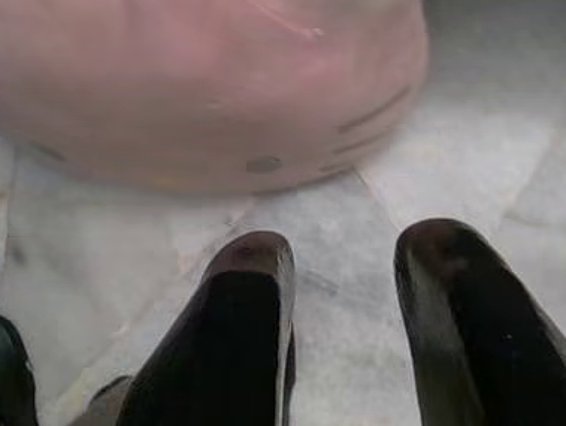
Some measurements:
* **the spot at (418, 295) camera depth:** 9.0 centimeters
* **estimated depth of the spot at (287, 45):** 38.1 centimeters
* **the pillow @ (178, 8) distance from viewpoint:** 36.3 centimeters
